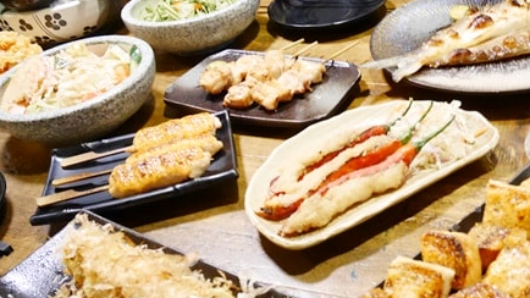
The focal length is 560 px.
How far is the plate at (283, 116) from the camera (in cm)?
61.8
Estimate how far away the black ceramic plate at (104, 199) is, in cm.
53.0
